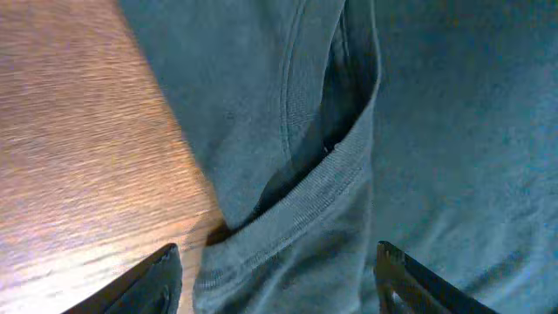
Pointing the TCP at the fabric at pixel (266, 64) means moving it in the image up.
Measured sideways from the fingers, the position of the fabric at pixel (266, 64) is 7 mm left.
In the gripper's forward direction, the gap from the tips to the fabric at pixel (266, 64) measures 90 mm.
